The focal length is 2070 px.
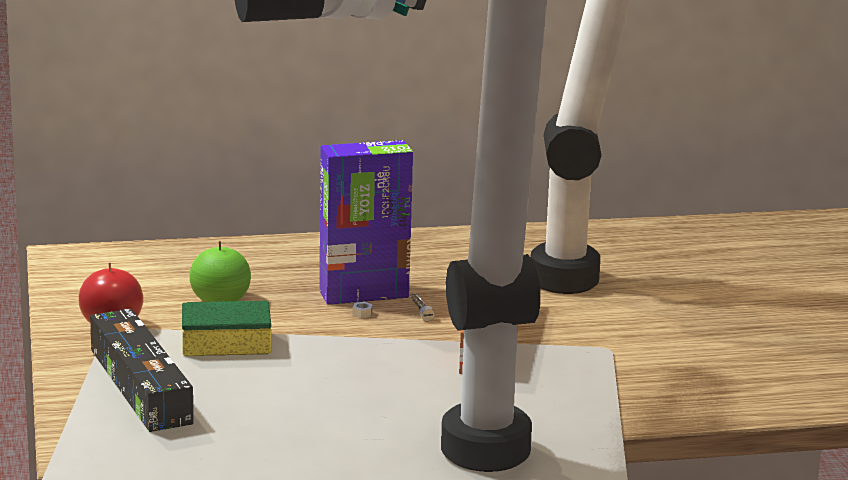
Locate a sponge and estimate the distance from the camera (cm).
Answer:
(226, 328), 204.8 cm

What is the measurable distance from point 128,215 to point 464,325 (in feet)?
2.642

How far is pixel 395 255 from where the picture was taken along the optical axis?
218.8 centimetres

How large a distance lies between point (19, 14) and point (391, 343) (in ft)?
2.072

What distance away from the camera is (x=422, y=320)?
2158 mm

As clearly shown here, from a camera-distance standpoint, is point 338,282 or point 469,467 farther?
point 338,282

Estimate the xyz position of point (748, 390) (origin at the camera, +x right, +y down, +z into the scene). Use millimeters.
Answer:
(318, 147, 2026)

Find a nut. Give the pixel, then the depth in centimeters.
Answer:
[362,310], 215.5 centimeters

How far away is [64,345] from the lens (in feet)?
6.816

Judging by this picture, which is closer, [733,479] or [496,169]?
[496,169]

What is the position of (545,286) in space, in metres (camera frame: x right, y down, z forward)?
(0.131, 0.050, 2.234)

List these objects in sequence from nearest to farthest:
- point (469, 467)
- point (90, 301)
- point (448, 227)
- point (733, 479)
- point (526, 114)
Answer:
point (526, 114) → point (469, 467) → point (90, 301) → point (448, 227) → point (733, 479)

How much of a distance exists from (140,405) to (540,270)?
51.4 centimetres

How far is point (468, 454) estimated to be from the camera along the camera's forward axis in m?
1.845

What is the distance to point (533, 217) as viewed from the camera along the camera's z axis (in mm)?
2602

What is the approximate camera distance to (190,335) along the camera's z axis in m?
2.046

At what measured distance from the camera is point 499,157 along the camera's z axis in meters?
1.738

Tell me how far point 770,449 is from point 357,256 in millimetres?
488

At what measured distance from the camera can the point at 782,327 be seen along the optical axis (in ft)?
7.112
